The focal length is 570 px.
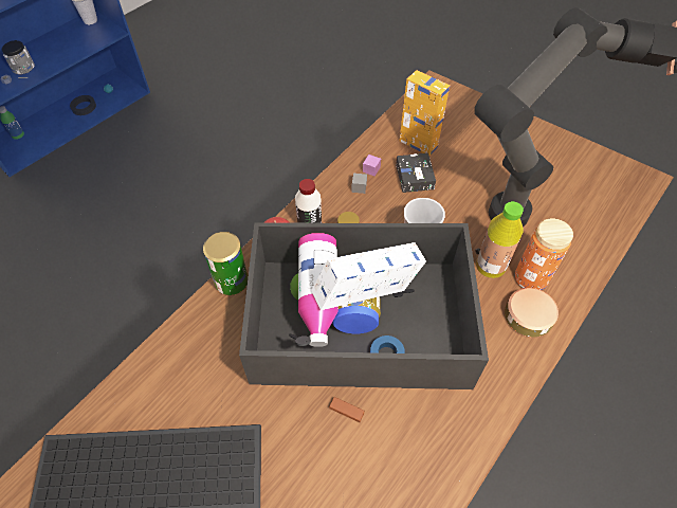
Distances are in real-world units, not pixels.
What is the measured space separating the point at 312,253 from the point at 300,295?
0.076 metres

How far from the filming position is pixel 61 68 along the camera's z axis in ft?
7.109

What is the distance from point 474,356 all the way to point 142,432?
0.545 metres

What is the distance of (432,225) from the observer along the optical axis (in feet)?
3.341

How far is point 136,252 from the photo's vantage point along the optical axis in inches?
80.59

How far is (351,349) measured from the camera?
3.313 ft

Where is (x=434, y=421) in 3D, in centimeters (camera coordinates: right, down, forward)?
(15.6, 27.4, 94.1)

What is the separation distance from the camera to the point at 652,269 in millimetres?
2007

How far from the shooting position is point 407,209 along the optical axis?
3.550 feet

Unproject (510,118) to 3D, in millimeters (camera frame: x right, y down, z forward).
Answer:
(252, -200, 854)

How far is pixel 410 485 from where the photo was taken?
2.903 ft

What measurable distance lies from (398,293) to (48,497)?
2.210ft

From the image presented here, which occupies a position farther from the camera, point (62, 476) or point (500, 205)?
point (500, 205)

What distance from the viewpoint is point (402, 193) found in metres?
1.219

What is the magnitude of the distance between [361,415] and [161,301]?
3.916 ft

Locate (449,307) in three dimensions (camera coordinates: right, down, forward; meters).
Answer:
(0.202, 0.098, 1.059)

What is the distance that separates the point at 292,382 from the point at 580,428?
1105 mm

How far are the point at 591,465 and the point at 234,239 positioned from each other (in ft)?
4.119

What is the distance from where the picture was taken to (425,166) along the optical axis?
1.222m

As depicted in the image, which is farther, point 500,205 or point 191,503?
point 500,205
